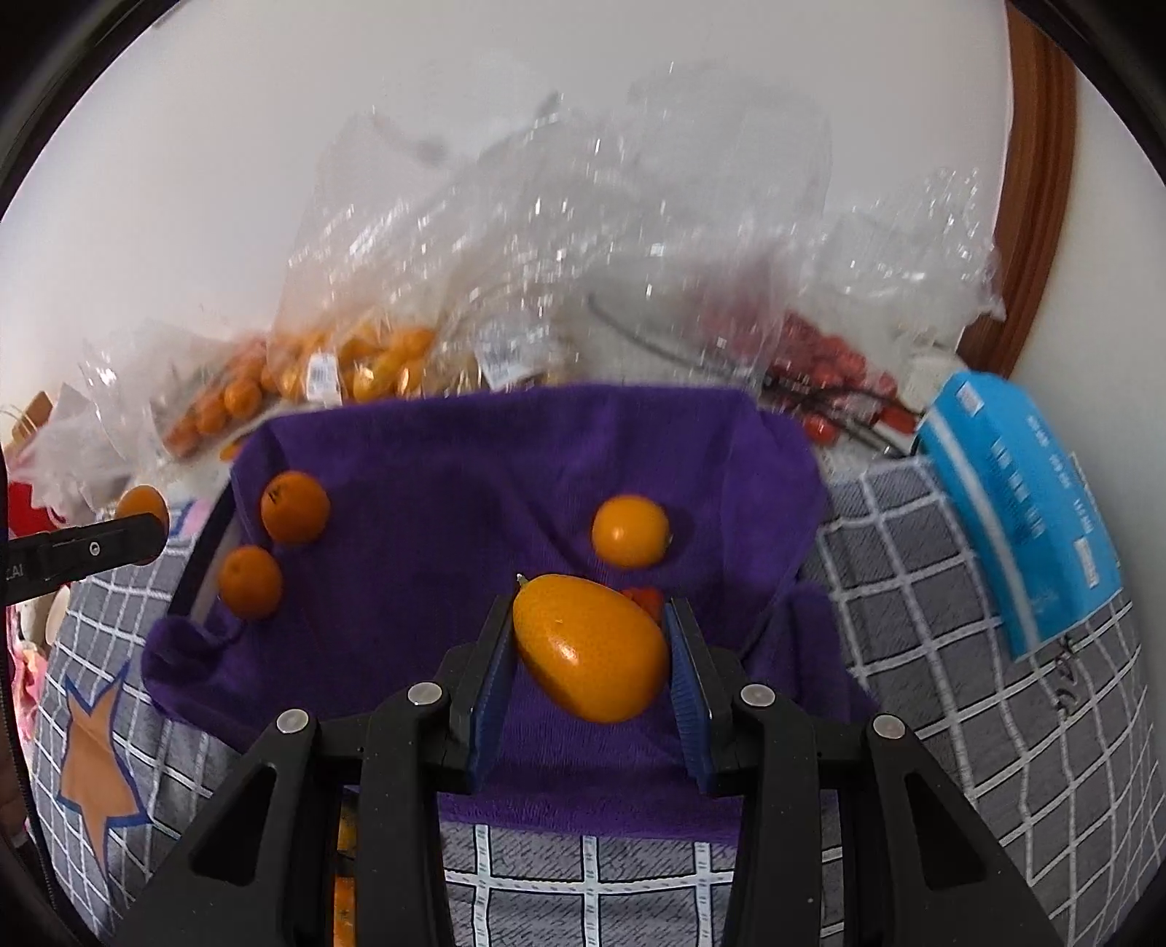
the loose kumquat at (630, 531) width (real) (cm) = 3.4
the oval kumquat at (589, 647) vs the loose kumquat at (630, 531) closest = oval kumquat
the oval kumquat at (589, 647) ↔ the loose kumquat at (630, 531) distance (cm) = 9.8
